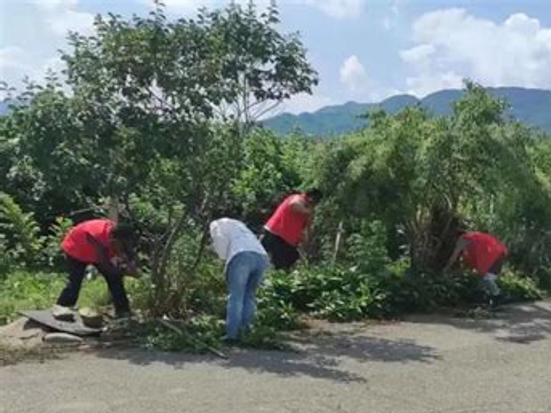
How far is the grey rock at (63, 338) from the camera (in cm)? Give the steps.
Edges: (42, 337), (82, 338)
Real size ≈ 39.0 cm
Apparent size = sqrt((82 - 42)^2 + (338 - 337)^2) = 40 px
Focal length ≈ 900 px
Distance = focal length * real size / apparent size = 900 * 39.0 / 40 = 877.5 cm
